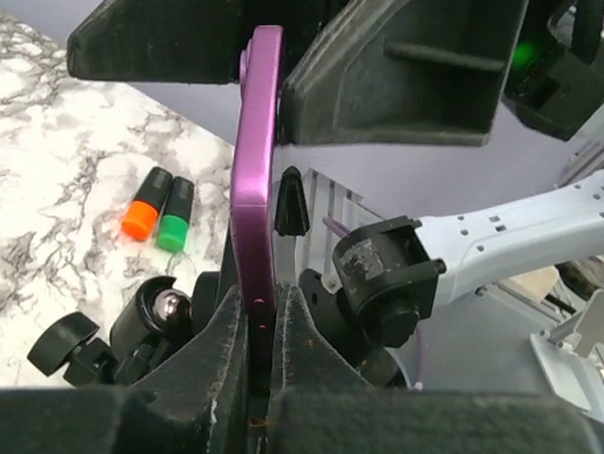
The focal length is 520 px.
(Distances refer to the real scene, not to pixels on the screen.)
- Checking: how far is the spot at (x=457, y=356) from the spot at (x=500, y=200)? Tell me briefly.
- That's roughly 25.2 centimetres.
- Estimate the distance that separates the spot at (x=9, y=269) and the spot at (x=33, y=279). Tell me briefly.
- Around 1.8 centimetres.
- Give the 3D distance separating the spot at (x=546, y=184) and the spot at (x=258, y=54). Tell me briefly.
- 69.9 centimetres
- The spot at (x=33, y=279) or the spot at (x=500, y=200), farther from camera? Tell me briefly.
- The spot at (x=500, y=200) is further.
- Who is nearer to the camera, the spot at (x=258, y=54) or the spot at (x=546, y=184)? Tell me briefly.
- The spot at (x=258, y=54) is closest.
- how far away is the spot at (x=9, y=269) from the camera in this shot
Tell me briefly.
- 37.5 centimetres from the camera.
